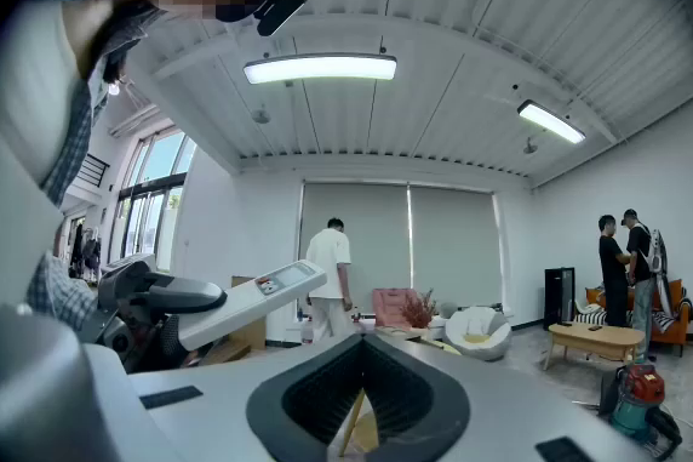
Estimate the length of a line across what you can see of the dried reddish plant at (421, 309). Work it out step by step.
Physical size ≈ 17.5 cm
Opposite edges: (403, 314), (435, 306)
Apparent size = √((435 - 403)² + (314 - 306)²) = 33 px
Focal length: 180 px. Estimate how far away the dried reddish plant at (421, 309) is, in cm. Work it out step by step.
Distance = focal length × physical size / apparent size = 180 × 17.5 / 33 = 95.5 cm
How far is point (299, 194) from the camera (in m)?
2.773
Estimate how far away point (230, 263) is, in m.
2.470
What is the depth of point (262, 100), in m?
1.557
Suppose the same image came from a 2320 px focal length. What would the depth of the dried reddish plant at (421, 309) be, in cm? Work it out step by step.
Distance = focal length × physical size / apparent size = 2320 × 17.5 / 33 = 1230.3 cm
